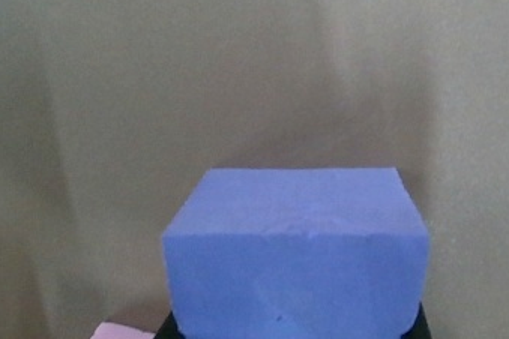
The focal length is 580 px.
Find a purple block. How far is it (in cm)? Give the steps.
Location: (295, 266)
Endpoints: (177, 321), (412, 321)
Size in pixels = 412 − 177 = 235 px
True size ≈ 5.3 cm
Distance from the camera = focal length × true size / size in pixels = 580 × 5.3 / 235 = 13.1 cm
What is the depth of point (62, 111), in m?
0.181
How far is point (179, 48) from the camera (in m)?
0.178
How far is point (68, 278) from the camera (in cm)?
19.2
